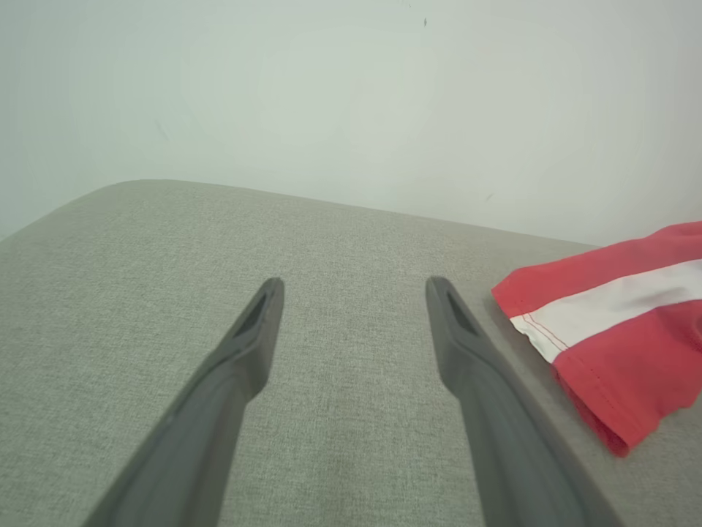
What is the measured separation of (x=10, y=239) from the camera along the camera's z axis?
32.1 cm

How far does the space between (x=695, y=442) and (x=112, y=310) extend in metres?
0.413

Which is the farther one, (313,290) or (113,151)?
(113,151)

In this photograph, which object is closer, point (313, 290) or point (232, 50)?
point (313, 290)

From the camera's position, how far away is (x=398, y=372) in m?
0.234

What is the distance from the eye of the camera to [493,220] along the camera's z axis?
674 mm

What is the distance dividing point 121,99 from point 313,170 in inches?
13.13

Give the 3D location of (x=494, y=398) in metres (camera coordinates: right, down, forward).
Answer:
(0.029, 0.028, 0.071)

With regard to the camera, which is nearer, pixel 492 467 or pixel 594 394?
pixel 492 467

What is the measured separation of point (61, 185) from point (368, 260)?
0.650 metres

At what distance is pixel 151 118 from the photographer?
59.7cm

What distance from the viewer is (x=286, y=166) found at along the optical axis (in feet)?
2.072

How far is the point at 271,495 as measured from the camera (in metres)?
0.168

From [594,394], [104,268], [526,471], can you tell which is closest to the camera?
[526,471]

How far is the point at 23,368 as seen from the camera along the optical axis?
0.201 metres

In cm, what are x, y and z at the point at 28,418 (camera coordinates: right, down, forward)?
(-17.2, 8.2, 17.8)

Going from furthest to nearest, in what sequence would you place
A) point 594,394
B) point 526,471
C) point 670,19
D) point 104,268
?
point 670,19, point 104,268, point 594,394, point 526,471

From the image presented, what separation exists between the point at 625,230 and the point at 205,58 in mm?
813

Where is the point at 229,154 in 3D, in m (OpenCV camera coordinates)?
(-0.212, -0.189, 0.623)

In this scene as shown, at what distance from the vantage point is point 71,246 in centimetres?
31.1

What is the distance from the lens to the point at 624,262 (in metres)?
0.269

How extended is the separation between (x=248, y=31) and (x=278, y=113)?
4.78 inches

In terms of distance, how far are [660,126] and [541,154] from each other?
20.5 centimetres
